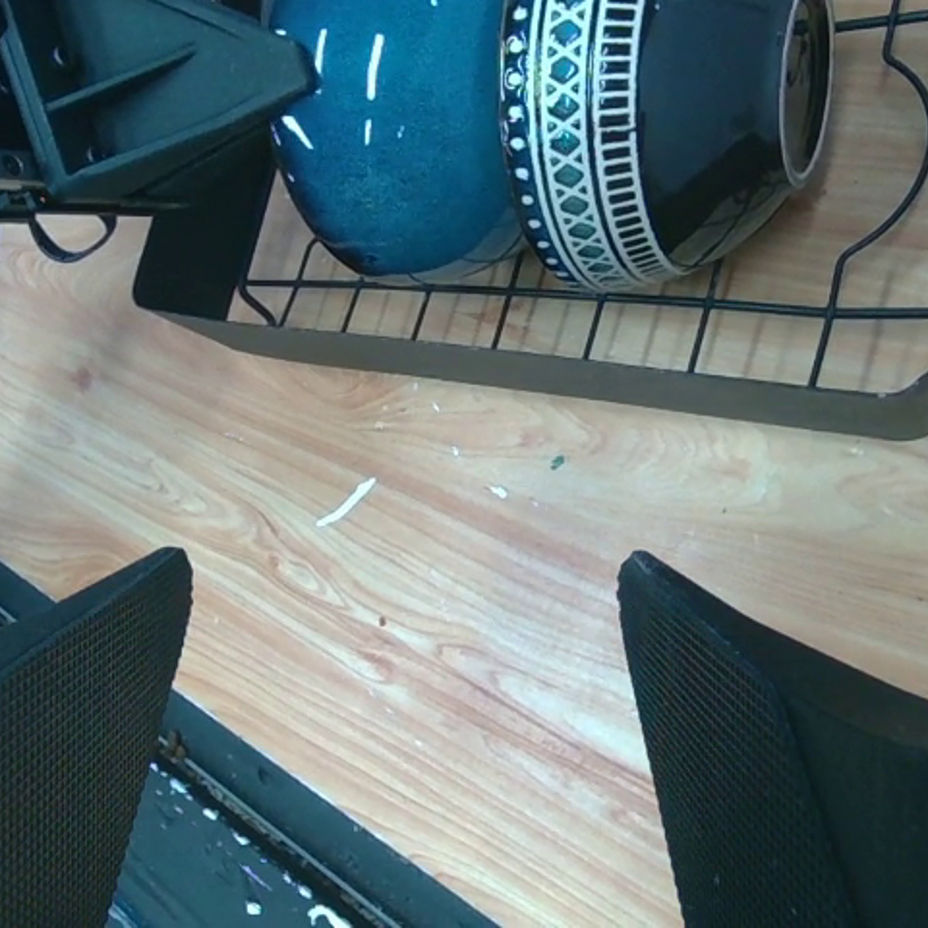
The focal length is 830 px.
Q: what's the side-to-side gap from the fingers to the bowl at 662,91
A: 5.8 cm right
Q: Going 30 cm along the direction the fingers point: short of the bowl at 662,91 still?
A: no
